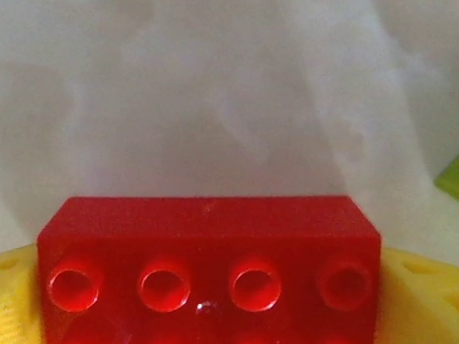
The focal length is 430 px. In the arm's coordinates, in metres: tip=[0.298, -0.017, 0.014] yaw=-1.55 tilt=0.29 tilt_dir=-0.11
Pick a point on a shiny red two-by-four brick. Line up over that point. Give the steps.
Shiny red two-by-four brick: at (155, 280)
Going straight down, the gripper lands at: (210, 266)
Gap right in the image ≈ -0.010 m
Gap up in the image ≈ 0.006 m (as if seen from straight overhead; perspective puts the point's pixel below the landing spot)
Image right, in the arm's axes = (cos(yaw), sin(yaw)) = (cos(-1.55), sin(-1.55)) = (0.021, -1.000)
Image up, in the arm's axes = (-sin(yaw), cos(yaw)) = (1.000, 0.021)
Move = gap right * image right + gap up * image up = -0.010 * (0.021, -1.000) + 0.006 * (1.000, 0.021) = (0.006, 0.010) m
Target = tip + move = (0.298, -0.017) + (0.006, 0.010) = (0.304, -0.007) m
Distance to move = sqrt(0.006^2 + 0.010^2) = 0.012 m
Lined up before moving (within 0.02 m)? 0.012 < 0.02, so yes
